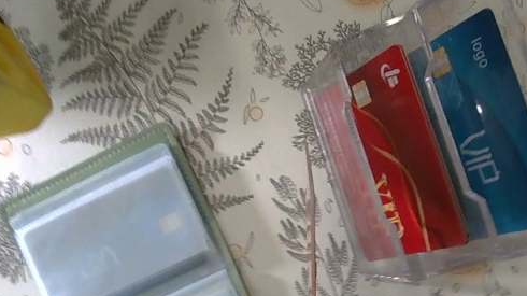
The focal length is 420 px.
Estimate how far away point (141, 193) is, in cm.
21.5
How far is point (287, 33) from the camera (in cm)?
22.2
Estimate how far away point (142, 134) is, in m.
0.226
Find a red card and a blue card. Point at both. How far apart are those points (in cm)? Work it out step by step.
Red card: at (408, 163), depth ≈ 17.6 cm
Blue card: at (494, 129), depth ≈ 16.1 cm
Difference in the image plane ≈ 3.2 cm
Depth difference = 17.6 - 16.1 = 1.5 cm
Straight-line distance = √(difference in the image plane² + depth difference²) = √(3.2² + 1.5²) = 3.5 cm
